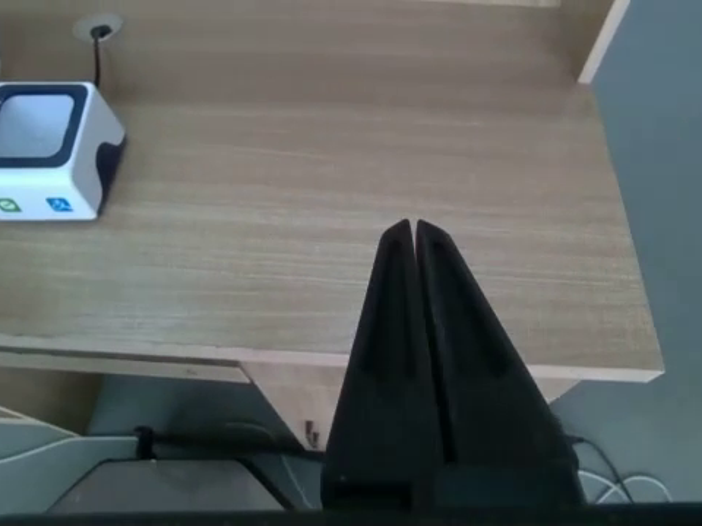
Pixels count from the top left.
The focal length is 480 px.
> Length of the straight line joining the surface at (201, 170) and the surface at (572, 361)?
37.9 cm
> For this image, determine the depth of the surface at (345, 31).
57.5 cm
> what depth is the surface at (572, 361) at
37.2 cm
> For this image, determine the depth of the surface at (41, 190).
41.5 cm
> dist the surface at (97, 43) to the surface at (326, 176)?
32.7 cm
